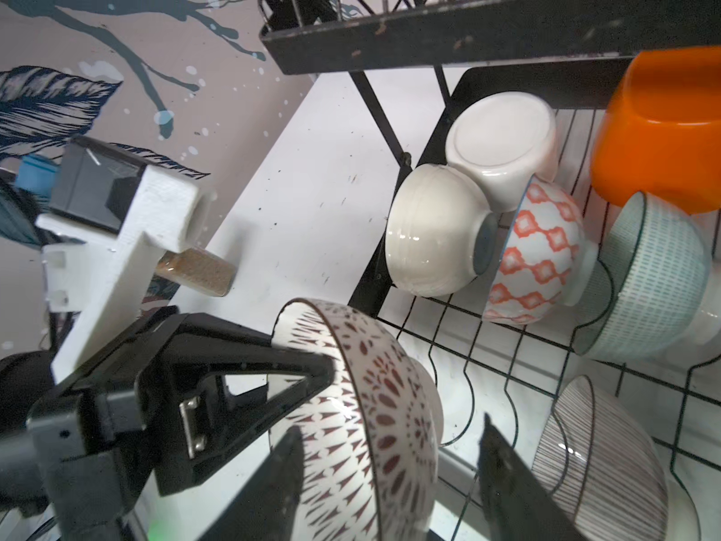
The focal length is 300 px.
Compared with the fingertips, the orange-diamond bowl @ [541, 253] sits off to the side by 3.8 in to the right.
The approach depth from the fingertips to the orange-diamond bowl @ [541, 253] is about 4.4 in.
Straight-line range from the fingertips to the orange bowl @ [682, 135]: 10.2 in.
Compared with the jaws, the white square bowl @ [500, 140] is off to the right.
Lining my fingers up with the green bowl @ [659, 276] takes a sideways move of 5.7 in to the right.
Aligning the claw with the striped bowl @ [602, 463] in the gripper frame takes 3.9 in to the right and 2.0 in down.
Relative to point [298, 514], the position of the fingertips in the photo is higher.
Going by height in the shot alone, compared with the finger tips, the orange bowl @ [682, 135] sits higher.
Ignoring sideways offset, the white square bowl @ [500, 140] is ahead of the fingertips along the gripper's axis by 9.5 in.
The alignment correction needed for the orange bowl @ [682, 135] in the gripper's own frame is 7.8 in to the right and 2.7 in up.
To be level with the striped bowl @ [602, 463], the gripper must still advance 0.9 in.
